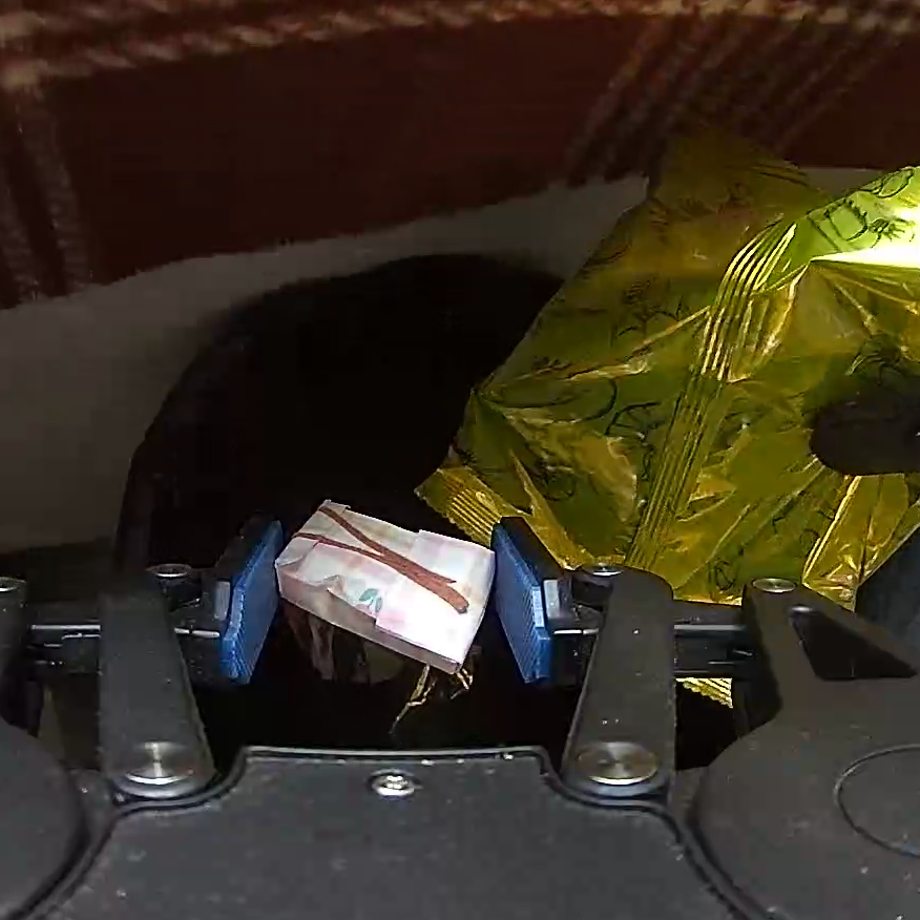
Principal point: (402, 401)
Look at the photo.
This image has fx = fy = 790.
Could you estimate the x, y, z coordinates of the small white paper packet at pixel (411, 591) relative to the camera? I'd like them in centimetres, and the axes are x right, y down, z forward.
(0.4, 4.6, 14.0)
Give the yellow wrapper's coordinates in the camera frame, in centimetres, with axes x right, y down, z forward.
(5.4, 1.7, 16.1)
